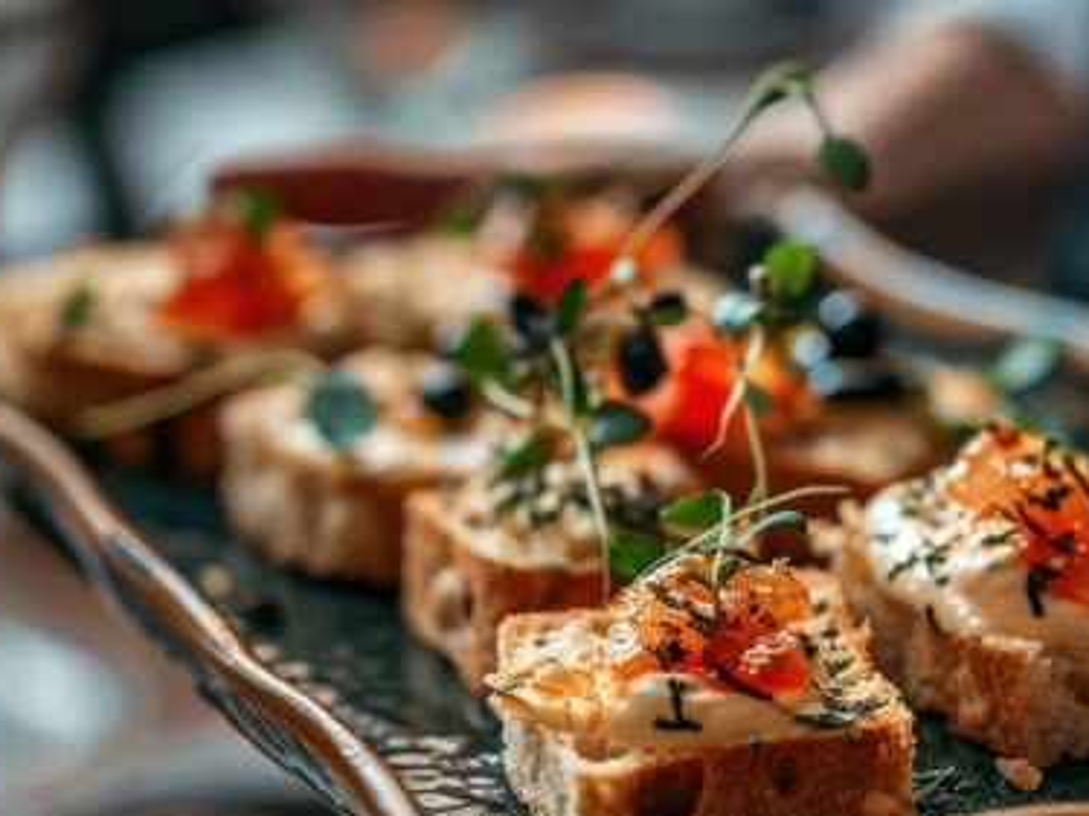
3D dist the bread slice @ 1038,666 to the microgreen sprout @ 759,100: 10 cm.
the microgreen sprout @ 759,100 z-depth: 52 cm.
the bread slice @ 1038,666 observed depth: 48 cm.
